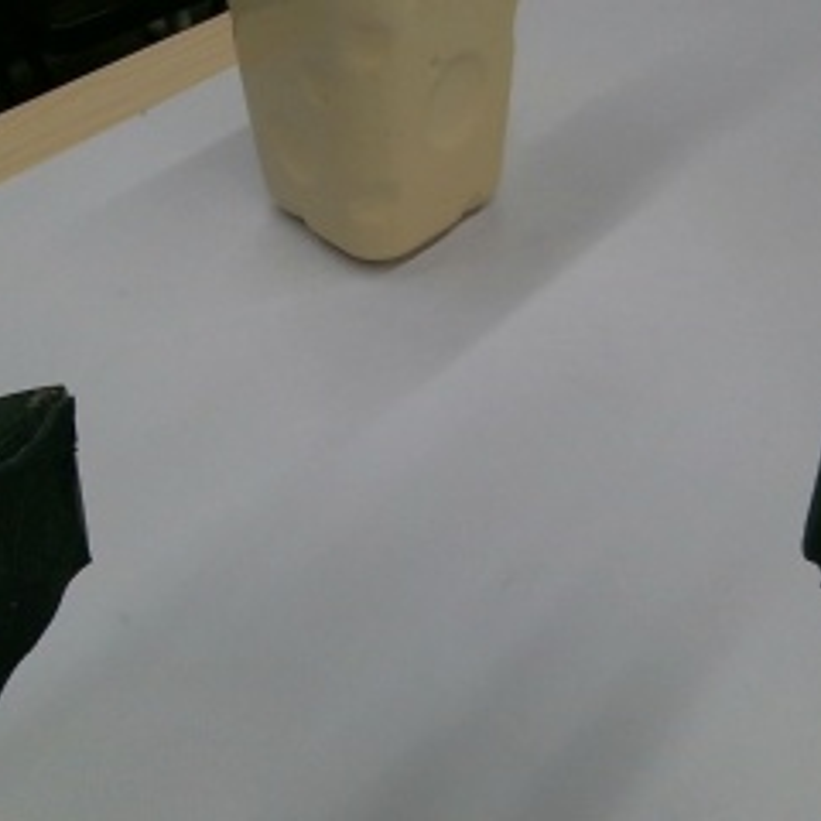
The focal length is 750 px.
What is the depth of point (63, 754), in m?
0.19
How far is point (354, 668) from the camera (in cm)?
20.1
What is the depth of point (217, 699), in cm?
19.7
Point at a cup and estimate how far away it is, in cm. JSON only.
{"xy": [388, 118], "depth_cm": 24.2}
